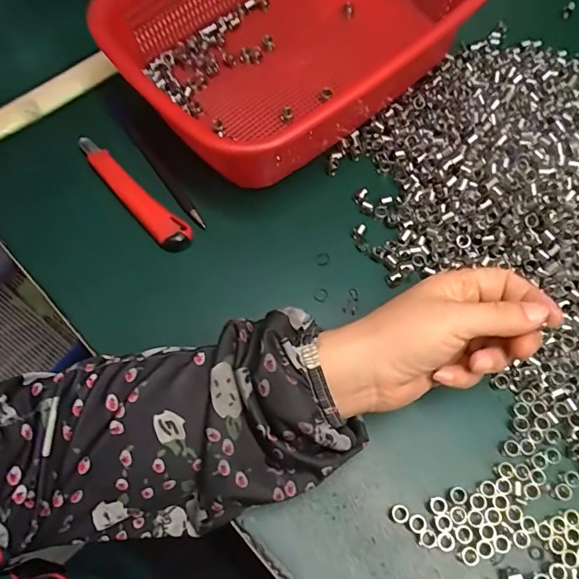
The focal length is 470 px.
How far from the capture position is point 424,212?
1.214 feet

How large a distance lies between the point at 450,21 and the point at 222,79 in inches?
7.74

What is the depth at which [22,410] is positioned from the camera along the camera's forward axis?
0.848 ft

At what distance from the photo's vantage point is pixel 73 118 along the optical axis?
43.0 centimetres

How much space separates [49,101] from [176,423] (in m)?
0.35

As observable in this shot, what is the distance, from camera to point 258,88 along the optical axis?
0.46 meters

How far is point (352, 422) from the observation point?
276 mm

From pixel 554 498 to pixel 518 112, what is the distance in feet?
0.94

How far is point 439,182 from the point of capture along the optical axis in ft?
1.23

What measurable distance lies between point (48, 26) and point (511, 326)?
0.69 m

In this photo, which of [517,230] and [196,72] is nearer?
[517,230]

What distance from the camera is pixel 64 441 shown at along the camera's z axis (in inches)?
10.03

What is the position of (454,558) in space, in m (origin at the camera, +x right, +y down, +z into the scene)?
(0.100, 0.163, 0.272)

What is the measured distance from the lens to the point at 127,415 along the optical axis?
251mm

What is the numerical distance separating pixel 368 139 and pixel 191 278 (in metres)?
0.19

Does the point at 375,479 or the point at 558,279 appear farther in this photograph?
the point at 558,279

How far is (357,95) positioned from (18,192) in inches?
11.59

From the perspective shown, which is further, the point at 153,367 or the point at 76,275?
the point at 76,275

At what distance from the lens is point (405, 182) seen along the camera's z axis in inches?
15.27

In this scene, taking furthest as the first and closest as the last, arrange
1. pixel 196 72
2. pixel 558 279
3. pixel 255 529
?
pixel 196 72, pixel 558 279, pixel 255 529

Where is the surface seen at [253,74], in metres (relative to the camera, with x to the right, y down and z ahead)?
(-0.032, -0.196, 0.453)

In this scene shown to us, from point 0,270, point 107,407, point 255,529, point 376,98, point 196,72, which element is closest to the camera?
point 107,407

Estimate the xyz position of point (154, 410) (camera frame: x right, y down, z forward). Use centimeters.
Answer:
(-7.2, 6.5, 25.2)
